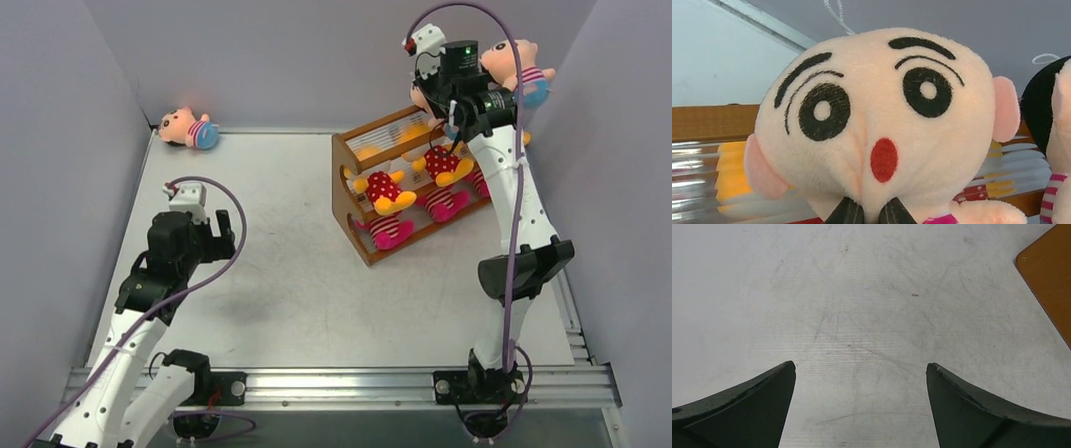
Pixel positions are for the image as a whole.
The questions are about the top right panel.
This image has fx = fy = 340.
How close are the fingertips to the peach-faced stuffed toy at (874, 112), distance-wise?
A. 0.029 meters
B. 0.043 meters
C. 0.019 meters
B

